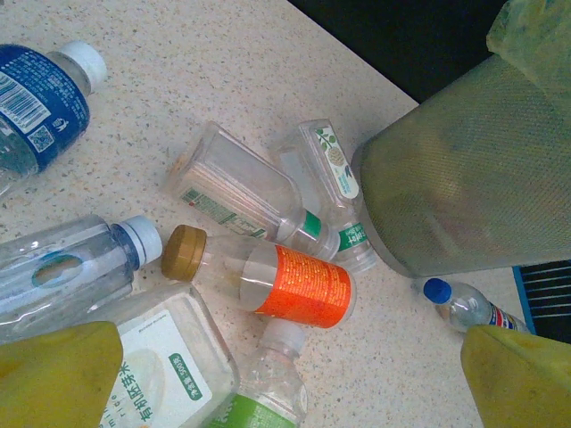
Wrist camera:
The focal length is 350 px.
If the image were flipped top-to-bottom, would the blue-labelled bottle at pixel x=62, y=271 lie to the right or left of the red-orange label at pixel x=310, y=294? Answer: Left.
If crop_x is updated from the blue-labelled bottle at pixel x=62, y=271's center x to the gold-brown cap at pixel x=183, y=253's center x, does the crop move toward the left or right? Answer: Right.
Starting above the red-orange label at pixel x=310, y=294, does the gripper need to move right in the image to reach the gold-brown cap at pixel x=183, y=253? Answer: No.
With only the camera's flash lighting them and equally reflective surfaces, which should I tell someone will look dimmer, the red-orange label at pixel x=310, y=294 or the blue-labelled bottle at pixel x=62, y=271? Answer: The red-orange label.
